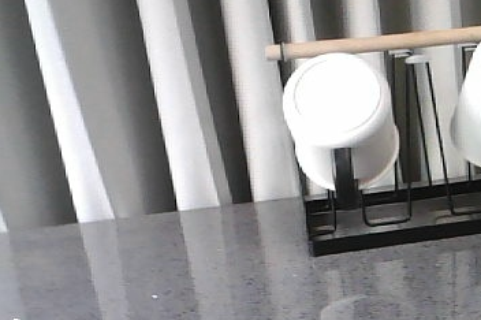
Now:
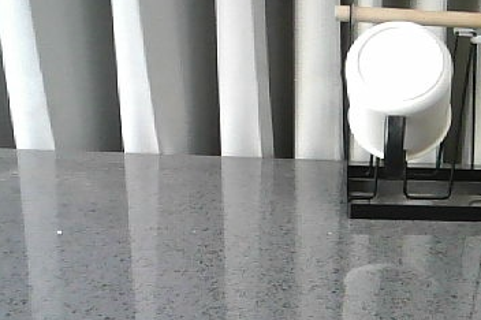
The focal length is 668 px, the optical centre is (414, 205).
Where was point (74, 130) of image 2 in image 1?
[23, 209]
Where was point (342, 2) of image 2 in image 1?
[275, 40]
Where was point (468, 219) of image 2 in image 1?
[432, 238]
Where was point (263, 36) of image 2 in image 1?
[201, 85]
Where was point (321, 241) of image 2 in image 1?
[286, 286]
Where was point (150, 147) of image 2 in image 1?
[104, 213]
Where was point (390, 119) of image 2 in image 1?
[335, 152]
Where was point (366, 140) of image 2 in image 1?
[317, 175]
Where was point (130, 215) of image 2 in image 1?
[88, 290]
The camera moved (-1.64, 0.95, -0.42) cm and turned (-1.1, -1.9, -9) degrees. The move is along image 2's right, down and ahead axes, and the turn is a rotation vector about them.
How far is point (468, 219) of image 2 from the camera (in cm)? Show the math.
In image 1: (432, 238)
Lens distortion: small
Without the rotation = (432, 238) rotated by (1.1, 1.9, 9) degrees = (450, 229)
Shift in x = 450 - 468 = -18 px
Pixels from centre = 450 - 414 = 36 px
Depth = (focal length × move right - pixels from centre × move ahead) / shift = (668 × (-1.64) - 36 × (-0.42)) / (-18) = (-1095.52 - (-15.12)) / (-18) = -1080.4 / (-18) = 60.0 cm
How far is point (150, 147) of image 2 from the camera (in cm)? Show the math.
In image 1: (104, 213)
Lens distortion: small
Without the rotation = (104, 213) rotated by (1.1, 1.9, 9) degrees = (134, 154)
Shift in x = 134 - 150 = -16 px
Pixels from centre = 134 - 414 = -280 px
Depth = (focal length × move right - pixels from centre × move ahead) / shift = (668 × (-1.64) - (-280) × (-0.42)) / (-16) = (-1095.52 - 117.6) / (-16) = -1213.12 / (-16) = 75.8 cm
